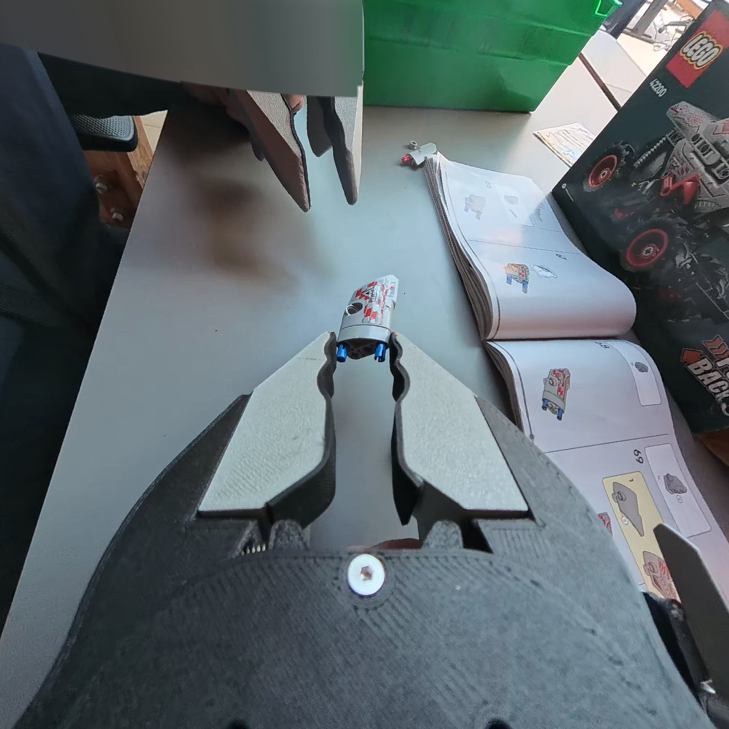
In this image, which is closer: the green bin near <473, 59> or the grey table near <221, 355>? grey table
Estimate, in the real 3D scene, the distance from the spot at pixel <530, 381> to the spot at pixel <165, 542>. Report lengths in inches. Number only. 7.7
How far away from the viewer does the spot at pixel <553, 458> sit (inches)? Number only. 7.2
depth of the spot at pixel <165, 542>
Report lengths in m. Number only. 0.058
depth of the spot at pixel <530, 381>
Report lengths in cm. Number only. 19.0
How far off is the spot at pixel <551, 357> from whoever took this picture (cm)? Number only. 20.3
